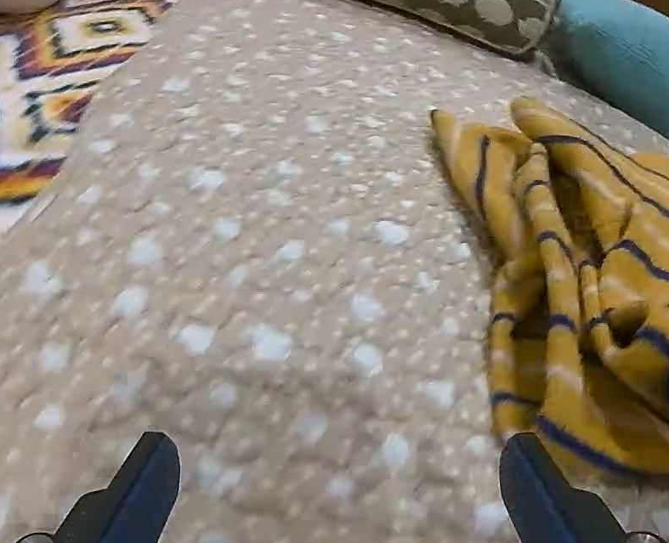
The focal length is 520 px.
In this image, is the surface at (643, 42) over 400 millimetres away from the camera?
yes

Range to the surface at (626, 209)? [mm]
Depth: 217 millimetres.

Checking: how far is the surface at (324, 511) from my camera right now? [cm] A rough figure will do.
Roughly 15 centimetres.

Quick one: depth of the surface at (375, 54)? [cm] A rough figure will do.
Somewhere near 44 centimetres.

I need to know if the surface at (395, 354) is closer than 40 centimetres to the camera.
yes

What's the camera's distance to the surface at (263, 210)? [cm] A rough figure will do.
Depth: 25 centimetres.

